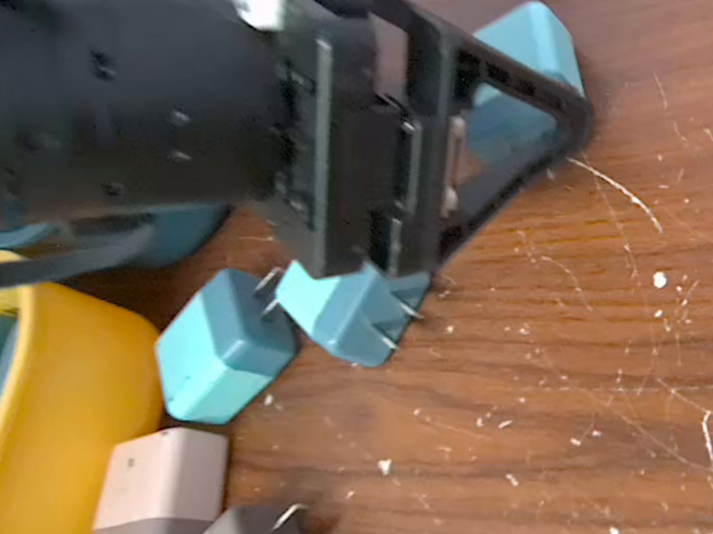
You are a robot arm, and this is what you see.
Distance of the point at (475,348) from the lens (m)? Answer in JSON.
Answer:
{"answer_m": 0.276}
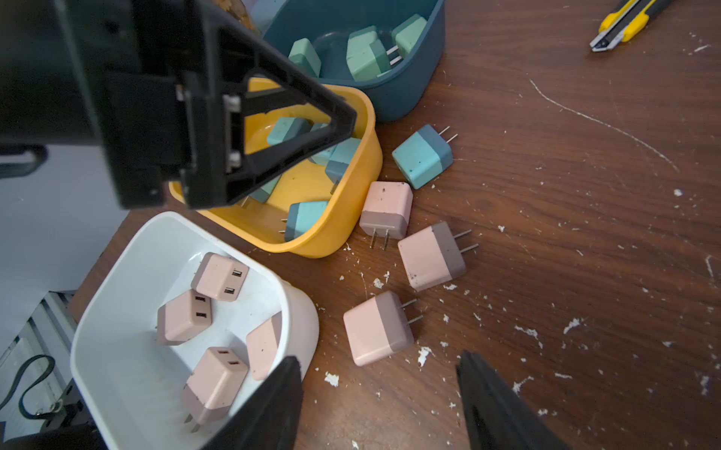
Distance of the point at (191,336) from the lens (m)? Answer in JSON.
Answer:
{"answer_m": 0.282}
